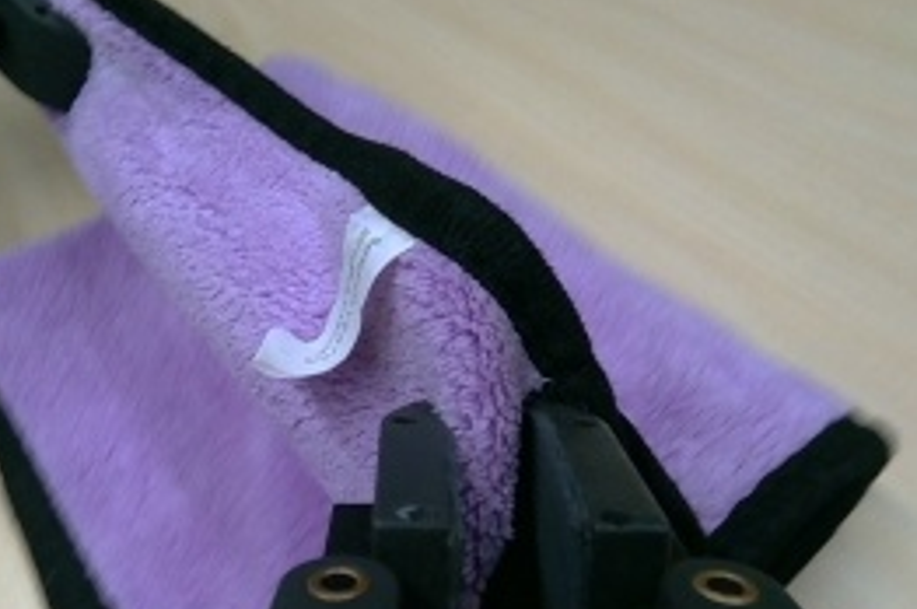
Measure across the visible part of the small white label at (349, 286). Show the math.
Real span ≈ 2.6 cm
Endpoints: (285, 376), (393, 225)
Apparent span = √((393 − 285)² + (376 − 225)²) = 186 px
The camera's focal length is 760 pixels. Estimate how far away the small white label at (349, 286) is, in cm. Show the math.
Depth = focal length × real span / apparent span = 760 × 2.6 / 186 = 10.6 cm
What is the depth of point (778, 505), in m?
0.146
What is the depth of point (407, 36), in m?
0.294
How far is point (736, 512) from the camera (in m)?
0.149
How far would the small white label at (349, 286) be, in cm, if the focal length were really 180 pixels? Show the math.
Depth = focal length × real span / apparent span = 180 × 2.6 / 186 = 2.5 cm
